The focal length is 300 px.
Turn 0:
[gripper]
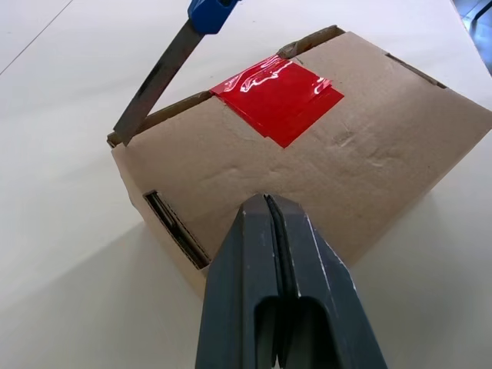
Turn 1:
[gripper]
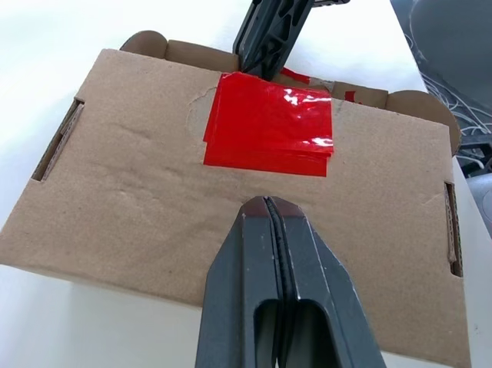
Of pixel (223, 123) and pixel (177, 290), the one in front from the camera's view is pixel (177, 290).
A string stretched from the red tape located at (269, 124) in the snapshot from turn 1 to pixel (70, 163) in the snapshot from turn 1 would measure 7.3 centimeters.
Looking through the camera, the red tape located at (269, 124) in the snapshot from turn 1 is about 11.8 centimeters away.
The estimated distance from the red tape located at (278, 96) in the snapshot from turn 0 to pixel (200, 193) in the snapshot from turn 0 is 5.9 centimeters.
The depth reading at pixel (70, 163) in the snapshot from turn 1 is 10.3 centimeters.
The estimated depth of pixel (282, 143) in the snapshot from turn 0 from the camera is 12.0 centimeters.
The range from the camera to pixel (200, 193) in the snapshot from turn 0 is 10.7 centimeters.
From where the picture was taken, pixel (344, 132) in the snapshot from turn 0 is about 12.3 centimeters away.
